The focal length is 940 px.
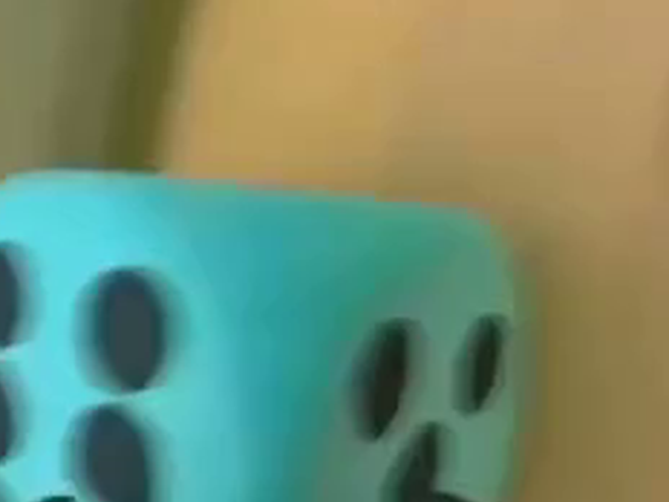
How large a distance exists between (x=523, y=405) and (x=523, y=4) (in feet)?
0.222

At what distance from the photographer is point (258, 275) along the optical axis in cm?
10.7

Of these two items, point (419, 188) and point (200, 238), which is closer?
point (200, 238)

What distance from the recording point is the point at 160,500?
0.340ft

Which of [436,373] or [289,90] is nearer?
[436,373]

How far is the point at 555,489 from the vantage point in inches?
6.46

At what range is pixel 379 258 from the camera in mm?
121

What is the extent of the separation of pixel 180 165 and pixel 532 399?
9.0 cm

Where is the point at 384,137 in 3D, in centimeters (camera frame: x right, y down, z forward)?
(0.8, -2.1, 18.3)

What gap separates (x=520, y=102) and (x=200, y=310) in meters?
0.087

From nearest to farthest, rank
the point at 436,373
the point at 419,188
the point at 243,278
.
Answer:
the point at 243,278 < the point at 436,373 < the point at 419,188

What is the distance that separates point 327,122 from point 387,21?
21 mm

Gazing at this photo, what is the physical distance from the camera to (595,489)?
161 millimetres

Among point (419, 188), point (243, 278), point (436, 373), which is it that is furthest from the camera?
point (419, 188)

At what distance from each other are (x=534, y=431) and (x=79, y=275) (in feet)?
0.296

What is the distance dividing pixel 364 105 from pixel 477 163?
25mm

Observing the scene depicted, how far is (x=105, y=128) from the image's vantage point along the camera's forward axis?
0.208 meters

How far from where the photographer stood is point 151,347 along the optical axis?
105mm

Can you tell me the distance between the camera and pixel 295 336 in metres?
0.106

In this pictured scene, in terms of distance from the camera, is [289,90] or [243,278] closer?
[243,278]

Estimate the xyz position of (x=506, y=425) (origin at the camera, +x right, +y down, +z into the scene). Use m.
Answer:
(0.028, 0.029, 0.161)

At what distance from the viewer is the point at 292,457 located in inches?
4.10

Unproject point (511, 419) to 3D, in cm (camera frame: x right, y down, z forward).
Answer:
(2.9, 2.9, 16.3)
